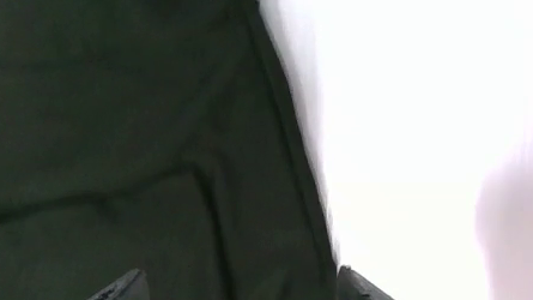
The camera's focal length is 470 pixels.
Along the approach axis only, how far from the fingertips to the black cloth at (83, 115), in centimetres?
11 centimetres
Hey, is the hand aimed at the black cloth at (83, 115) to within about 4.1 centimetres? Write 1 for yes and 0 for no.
0
